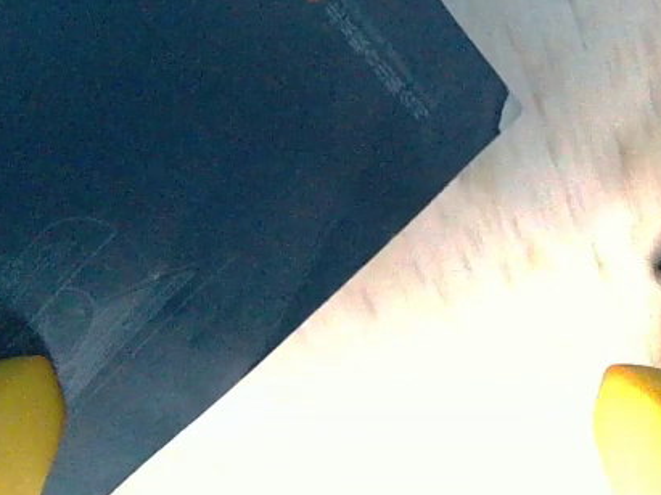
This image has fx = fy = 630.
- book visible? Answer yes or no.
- Yes.
